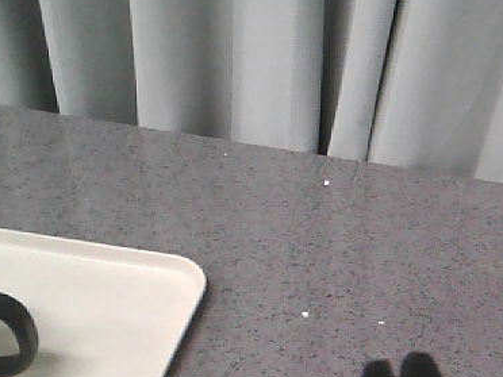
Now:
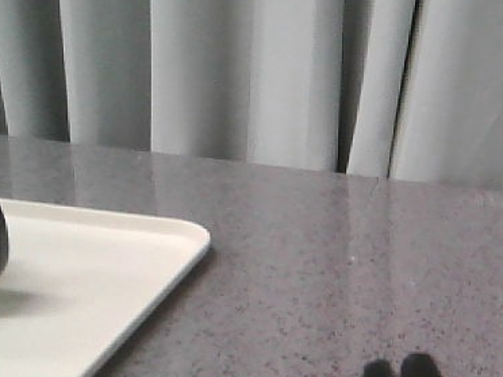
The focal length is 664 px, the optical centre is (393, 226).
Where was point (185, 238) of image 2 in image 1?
[187, 275]
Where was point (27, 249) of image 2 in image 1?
[40, 291]
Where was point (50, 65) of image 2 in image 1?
[31, 36]
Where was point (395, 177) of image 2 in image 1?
[374, 161]
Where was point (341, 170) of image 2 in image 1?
[322, 151]
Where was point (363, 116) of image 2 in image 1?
[344, 105]
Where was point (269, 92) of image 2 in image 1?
[252, 77]
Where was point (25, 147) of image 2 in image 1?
[16, 127]
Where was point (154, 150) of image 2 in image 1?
[143, 126]
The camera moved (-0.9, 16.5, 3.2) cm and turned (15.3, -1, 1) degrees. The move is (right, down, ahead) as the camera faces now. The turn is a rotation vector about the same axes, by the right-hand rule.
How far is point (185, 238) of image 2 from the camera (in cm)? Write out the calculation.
Same point in image 1: (187, 275)
Lens distortion: small
Corrected for the turn = (187, 275) rotated by (-15.3, 1, -1) degrees = (191, 464)
Disparity in y = 464 - 238 = 226 px
Pixels from centre = 464 - 226 = 238 px
Depth = (focal length * move down - pixels from centre * move ahead) / disparity = (664 * 16.5 - 238 * 3.2) / 226 = (10956 - 761.6) / 226 = 10194.4 / 226 = 45.1 cm
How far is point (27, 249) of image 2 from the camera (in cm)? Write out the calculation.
Same point in image 1: (40, 291)
Lens distortion: small
Corrected for the turn = (40, 291) rotated by (-15.3, 1, -1) degrees = (35, 485)
Disparity in y = 485 - 249 = 236 px
Pixels from centre = 485 - 226 = 259 px
Depth = (focal length * move down - pixels from centre * move ahead) / disparity = (664 * 16.5 - 259 * 3.2) / 236 = (10956 - 828.8) / 236 = 10127.2 / 236 = 42.9 cm
